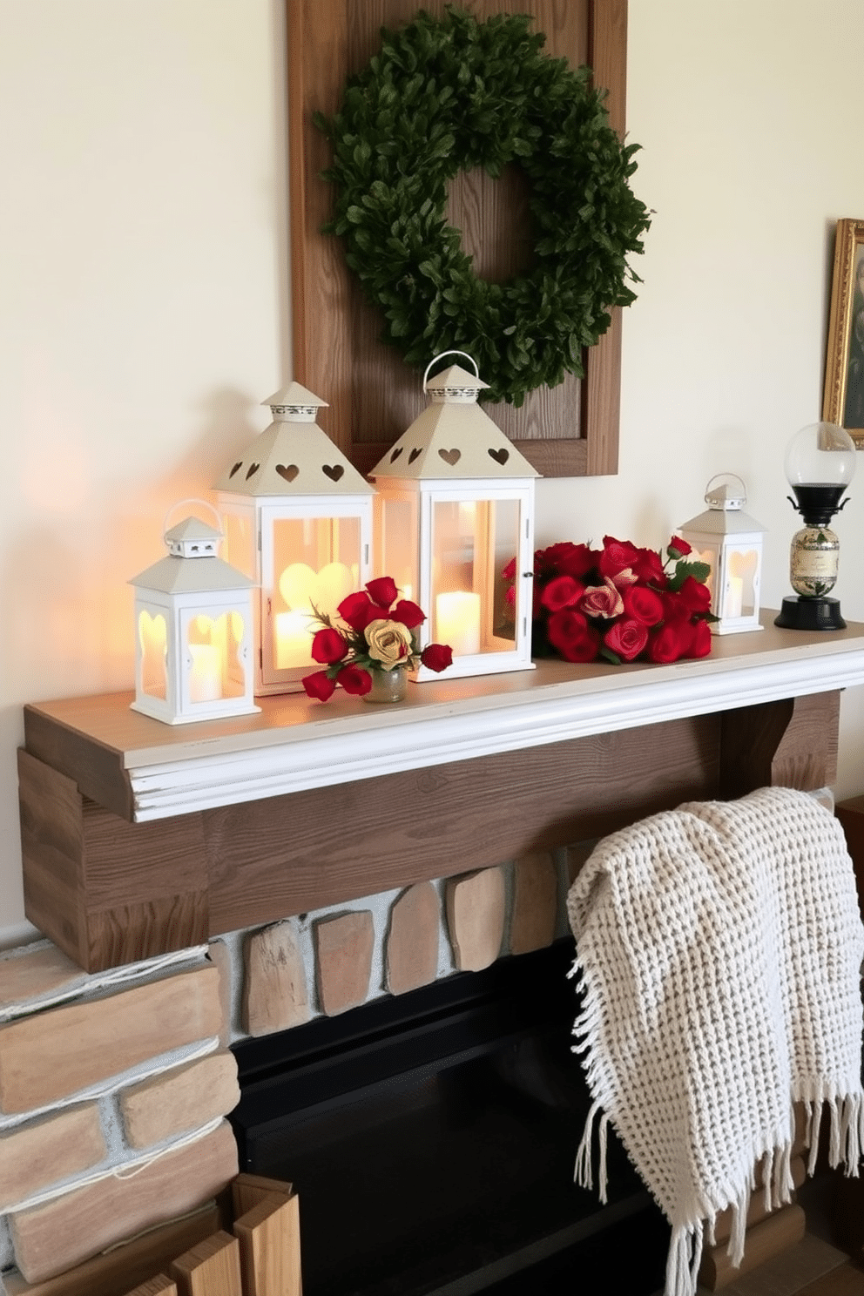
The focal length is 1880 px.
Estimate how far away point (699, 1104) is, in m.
2.371
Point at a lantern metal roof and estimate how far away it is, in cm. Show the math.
Pixel: (454, 437)
Edge pixels: (391, 446), (505, 435)
Apparent size = sqrt((505 - 391)^2 + (446 - 435)^2) = 115 px
Real size ≈ 13.7 cm
Depth = focal length * real size / apparent size = 1880 * 13.7 / 115 = 224.0 cm
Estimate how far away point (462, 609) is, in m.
2.276
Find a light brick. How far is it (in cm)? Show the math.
Pixel: (121, 1207)
Edge pixels: (17, 1256), (234, 1152)
Apparent size = sqrt((234 - 17)^2 + (1256 - 1152)^2) = 241 px
Real size ≈ 26.6 cm
Depth = focal length * real size / apparent size = 1880 * 26.6 / 241 = 207.5 cm
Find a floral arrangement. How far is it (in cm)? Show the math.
Pixel: (619, 603)
Edge pixels: (508, 595), (710, 610)
Apparent size = sqrt((710 - 508)^2 + (610 - 595)^2) = 203 px
Real size ≈ 25.5 cm
Depth = focal length * real size / apparent size = 1880 * 25.5 / 203 = 236.2 cm
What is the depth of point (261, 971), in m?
2.256
